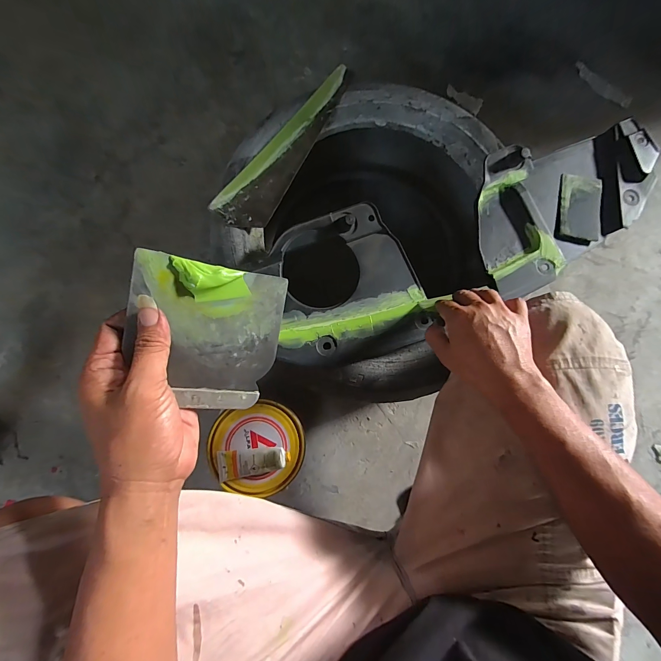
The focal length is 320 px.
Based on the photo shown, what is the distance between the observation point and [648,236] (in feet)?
2.602

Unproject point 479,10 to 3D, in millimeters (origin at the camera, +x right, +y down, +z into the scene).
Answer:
(395, -847, 855)

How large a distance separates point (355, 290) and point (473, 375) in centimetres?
22.2

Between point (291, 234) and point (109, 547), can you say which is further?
point (291, 234)

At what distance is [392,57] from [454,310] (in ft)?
2.456

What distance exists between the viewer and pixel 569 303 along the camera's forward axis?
1.356 feet

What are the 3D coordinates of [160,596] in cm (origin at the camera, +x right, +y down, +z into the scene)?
(-12.1, 18.9, 23.0)

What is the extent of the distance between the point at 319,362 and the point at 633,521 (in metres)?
0.354

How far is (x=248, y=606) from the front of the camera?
0.299m

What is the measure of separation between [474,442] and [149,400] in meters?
0.362

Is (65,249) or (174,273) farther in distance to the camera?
(65,249)

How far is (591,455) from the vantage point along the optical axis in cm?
29.7

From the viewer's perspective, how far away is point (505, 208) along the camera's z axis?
0.546m

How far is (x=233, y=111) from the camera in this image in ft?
2.391

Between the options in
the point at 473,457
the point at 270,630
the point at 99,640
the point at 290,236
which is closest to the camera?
the point at 99,640

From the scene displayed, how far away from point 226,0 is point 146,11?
206 millimetres

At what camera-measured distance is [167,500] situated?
235 millimetres

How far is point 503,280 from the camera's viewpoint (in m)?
0.509

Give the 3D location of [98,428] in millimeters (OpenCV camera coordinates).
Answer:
(-152, 64, 212)

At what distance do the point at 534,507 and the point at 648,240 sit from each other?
822 millimetres

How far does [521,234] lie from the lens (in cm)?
53.6

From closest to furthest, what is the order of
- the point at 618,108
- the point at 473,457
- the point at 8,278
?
the point at 473,457, the point at 8,278, the point at 618,108

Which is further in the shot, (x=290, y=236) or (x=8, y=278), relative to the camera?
(x=8, y=278)
